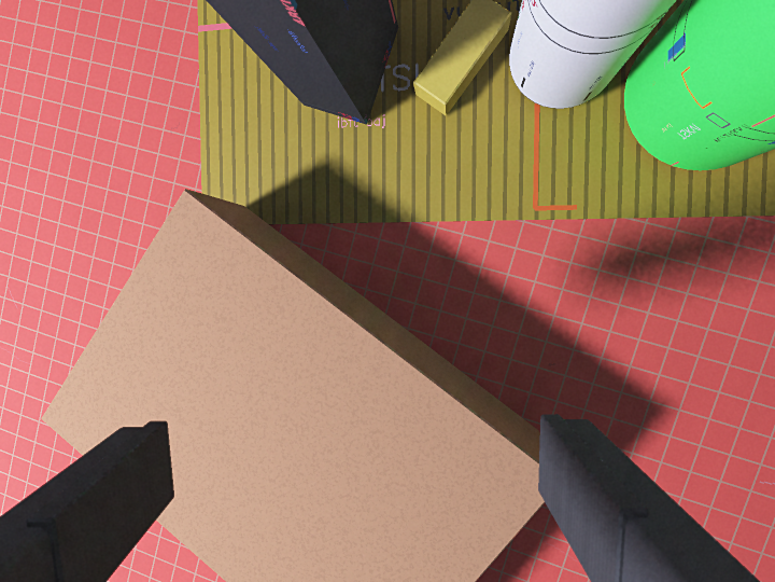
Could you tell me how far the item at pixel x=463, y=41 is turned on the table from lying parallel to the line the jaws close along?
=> 52 degrees.
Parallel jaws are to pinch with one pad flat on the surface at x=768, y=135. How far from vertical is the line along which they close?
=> 90 degrees.
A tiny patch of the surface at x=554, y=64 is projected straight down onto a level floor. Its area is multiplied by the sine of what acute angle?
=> 0 degrees.
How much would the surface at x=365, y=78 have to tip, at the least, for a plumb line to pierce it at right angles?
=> 90 degrees.
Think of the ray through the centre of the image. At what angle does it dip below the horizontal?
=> 80 degrees.
